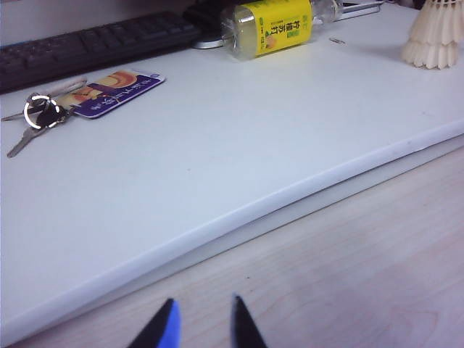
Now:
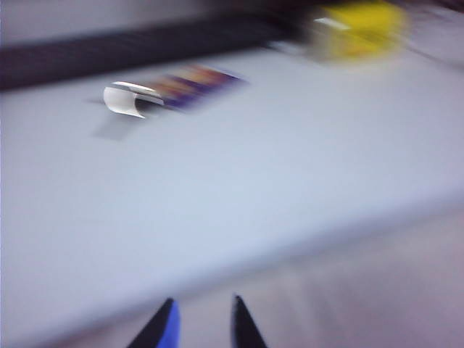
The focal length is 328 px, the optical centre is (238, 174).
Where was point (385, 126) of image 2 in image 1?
[295, 114]
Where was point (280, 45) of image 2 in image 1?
[197, 42]
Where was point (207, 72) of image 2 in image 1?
[121, 75]
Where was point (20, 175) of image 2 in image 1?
out of view
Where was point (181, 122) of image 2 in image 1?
[89, 129]
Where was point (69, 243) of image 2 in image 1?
out of view
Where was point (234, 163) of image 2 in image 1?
[143, 166]
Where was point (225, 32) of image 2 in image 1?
[139, 33]
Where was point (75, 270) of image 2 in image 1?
out of view
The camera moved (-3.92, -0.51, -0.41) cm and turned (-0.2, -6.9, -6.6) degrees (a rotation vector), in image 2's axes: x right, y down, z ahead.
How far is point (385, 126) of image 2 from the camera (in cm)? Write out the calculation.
Same point in image 1: (295, 114)
Lens distortion: small
Without the rotation = (295, 114) rotated by (0.2, 6.9, 6.6) degrees = (344, 120)
Parallax in x = 344 - 385 = -41 px
Pixels from centre = 344 - 238 = 106 px
Depth = (focal length * move right - pixels from centre * move ahead) / parallax = (328 * (-3.92) - 106 * (-0.41)) / (-41) = (-1285.76 - (-43.46)) / (-41) = -1242.3 / (-41) = 30.3 cm
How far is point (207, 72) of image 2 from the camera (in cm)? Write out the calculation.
Same point in image 1: (121, 75)
Lens distortion: small
Without the rotation = (121, 75) rotated by (0.2, 6.9, 6.6) degrees = (175, 67)
Parallax in x = 175 - 207 = -32 px
Pixels from centre = 175 - 238 = -63 px
Depth = (focal length * move right - pixels from centre * move ahead) / parallax = (328 * (-3.92) - (-63) * (-0.41)) / (-32) = (-1285.76 - 25.83) / (-32) = -1311.59 / (-32) = 41.0 cm
